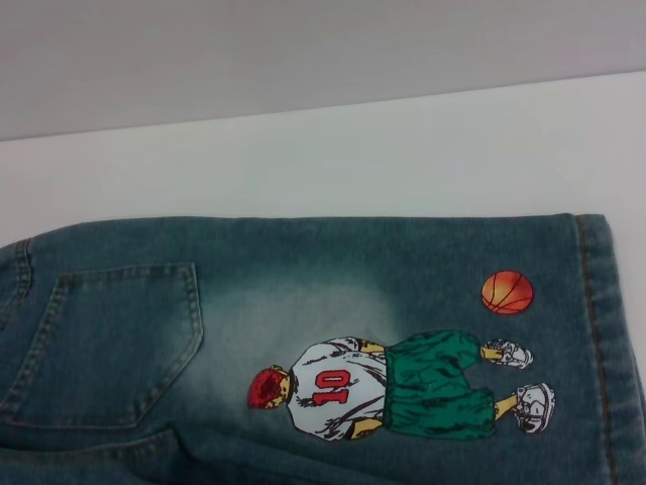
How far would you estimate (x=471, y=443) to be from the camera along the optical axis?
307 mm

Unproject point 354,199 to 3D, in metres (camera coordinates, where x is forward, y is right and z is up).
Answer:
(0.434, 0.018, 0.032)

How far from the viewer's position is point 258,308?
39.6cm

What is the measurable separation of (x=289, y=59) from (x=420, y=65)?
3.89 inches

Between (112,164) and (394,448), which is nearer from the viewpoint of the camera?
(394,448)

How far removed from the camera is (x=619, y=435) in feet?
0.941

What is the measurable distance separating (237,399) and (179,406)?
1.51 inches

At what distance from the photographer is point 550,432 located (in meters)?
0.298

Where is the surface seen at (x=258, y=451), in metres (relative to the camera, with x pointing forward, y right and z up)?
(0.331, -0.038, -0.111)

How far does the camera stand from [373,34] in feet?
1.432

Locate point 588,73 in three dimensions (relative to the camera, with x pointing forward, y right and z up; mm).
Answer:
(435, 182, 120)

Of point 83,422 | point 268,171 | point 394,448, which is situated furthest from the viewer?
point 268,171

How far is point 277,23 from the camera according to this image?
440 millimetres

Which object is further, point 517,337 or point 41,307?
point 41,307

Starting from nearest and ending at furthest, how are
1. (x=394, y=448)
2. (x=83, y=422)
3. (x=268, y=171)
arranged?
(x=394, y=448), (x=83, y=422), (x=268, y=171)

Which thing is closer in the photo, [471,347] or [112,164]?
[471,347]

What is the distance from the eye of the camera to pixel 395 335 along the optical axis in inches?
13.98

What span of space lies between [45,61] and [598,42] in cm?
42.3

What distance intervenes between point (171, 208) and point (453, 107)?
0.234m

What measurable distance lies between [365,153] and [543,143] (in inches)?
4.94

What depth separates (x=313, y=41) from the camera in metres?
0.449

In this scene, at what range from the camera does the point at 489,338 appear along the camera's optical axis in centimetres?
33.6

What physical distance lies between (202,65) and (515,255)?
285 mm
